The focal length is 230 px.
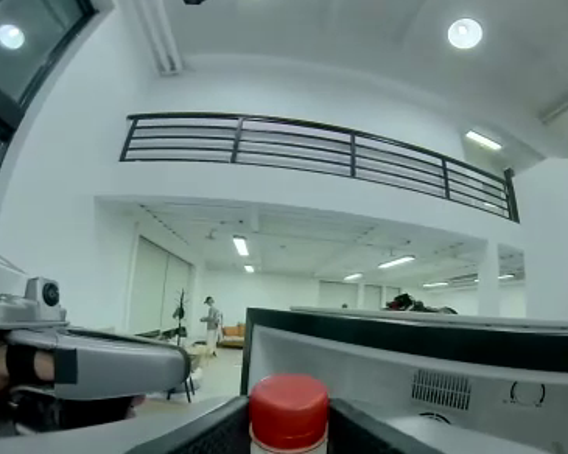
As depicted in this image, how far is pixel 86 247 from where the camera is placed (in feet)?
7.878

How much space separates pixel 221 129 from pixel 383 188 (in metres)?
2.175

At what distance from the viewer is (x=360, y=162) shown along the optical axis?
307.8cm

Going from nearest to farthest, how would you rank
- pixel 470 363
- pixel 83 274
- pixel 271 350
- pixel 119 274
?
pixel 470 363 → pixel 271 350 → pixel 83 274 → pixel 119 274

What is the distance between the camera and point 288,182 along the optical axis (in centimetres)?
272.5

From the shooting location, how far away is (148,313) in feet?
12.871

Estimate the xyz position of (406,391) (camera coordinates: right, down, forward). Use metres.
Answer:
(0.193, 0.242, 0.279)

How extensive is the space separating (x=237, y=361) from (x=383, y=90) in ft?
19.220

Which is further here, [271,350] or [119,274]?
[119,274]

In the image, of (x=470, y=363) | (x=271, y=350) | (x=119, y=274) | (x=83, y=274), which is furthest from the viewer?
(x=119, y=274)

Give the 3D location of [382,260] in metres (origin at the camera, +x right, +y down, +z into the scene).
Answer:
(1.896, 0.593, 4.348)

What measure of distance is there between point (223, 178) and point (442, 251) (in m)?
3.573

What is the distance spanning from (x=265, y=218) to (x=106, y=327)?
2.765 m

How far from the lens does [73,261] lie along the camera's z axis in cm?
216.8

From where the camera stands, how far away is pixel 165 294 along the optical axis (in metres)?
4.608

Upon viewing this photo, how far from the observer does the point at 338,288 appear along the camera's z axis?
5.856 meters

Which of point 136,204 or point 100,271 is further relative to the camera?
point 136,204

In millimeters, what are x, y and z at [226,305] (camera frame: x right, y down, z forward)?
(-1488, 1960, 5682)

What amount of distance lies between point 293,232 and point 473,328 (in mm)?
3677

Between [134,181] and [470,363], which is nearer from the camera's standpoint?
[470,363]

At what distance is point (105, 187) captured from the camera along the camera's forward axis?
8.624 feet

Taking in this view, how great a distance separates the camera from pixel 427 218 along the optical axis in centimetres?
272.1

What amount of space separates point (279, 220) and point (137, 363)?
332.7 cm
